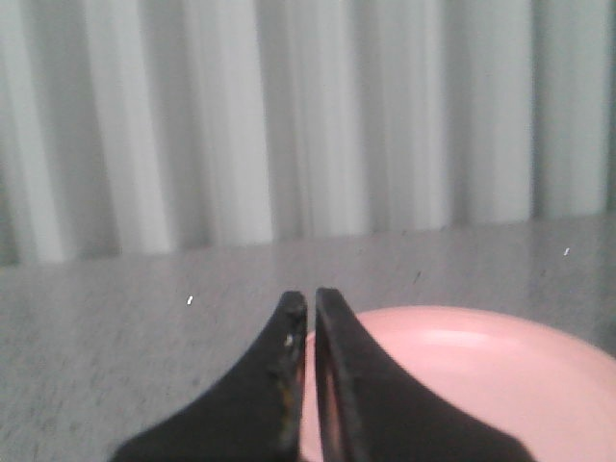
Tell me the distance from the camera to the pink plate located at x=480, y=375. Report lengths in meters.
Around 0.328 m
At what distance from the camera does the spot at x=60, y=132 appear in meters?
Around 0.657 m
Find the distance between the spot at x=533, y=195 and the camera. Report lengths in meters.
Around 0.762 m
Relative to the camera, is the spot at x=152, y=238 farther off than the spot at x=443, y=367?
Yes
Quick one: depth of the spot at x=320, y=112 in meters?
Around 0.698 m
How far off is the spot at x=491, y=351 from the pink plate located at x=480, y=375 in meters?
Around 0.022 m
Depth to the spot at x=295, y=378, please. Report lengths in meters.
Around 0.074 m
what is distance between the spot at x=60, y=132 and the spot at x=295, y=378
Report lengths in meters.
Around 0.688 m
